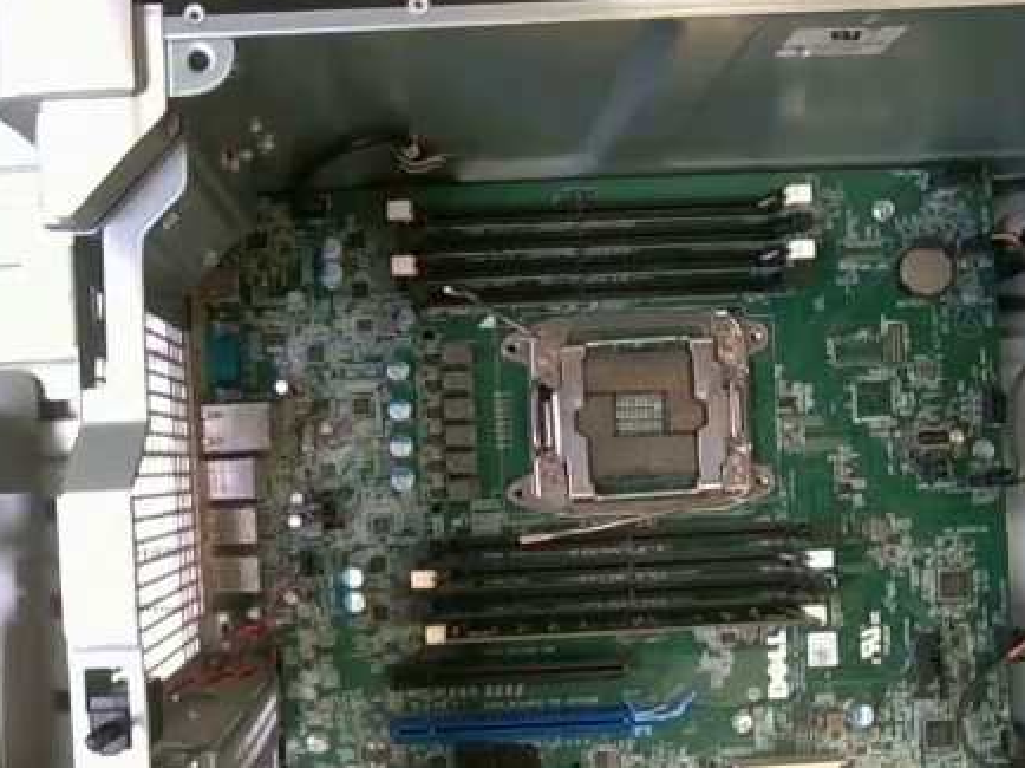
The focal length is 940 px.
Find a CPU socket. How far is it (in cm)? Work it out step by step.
Location: (641, 398)
Opposite edges: (533, 419), (748, 409)
Size in the image = √((748 - 533)² + (419 - 409)²) = 215 px
Physical size ≈ 8.1 cm
Distance from the camera = focal length × physical size / size in the image = 940 × 8.1 / 215 = 35.4 cm
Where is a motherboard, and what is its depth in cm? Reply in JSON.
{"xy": [608, 473], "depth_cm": 35.3}
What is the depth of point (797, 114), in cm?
30.1
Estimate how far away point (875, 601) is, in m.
0.36
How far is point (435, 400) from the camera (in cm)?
35.4
